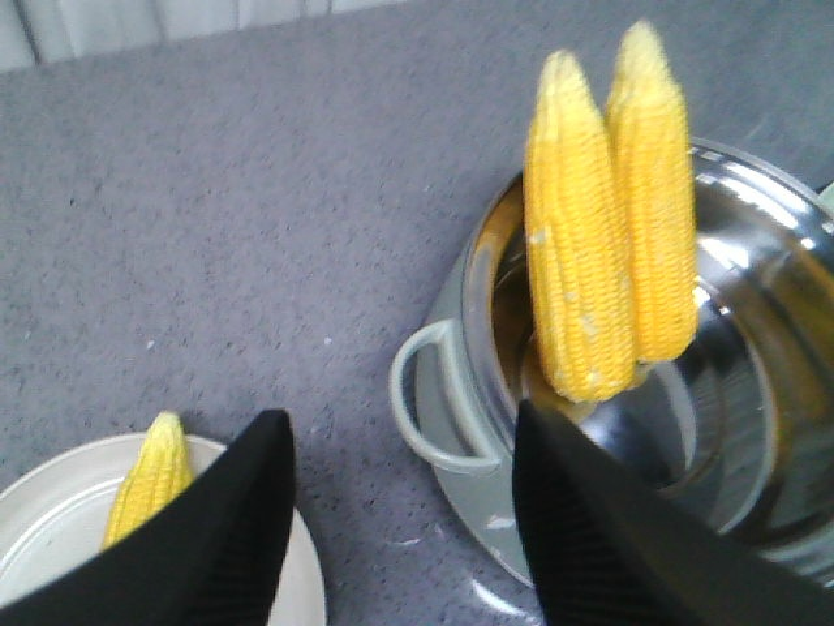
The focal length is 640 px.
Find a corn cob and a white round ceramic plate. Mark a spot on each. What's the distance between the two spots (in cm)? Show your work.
Corn cob: pixel (647, 104), depth ≈ 31.8 cm
White round ceramic plate: pixel (54, 511), depth ≈ 34.0 cm
Difference across the image ≈ 36.6 cm
Depth difference = 34.0 - 31.8 = 2.2 cm
Straight-line distance = √(difference across the image² + depth difference²) = √(36.6² + 2.2²) = 36.7 cm
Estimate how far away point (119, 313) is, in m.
0.41
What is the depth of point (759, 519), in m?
0.33
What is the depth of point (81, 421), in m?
0.38
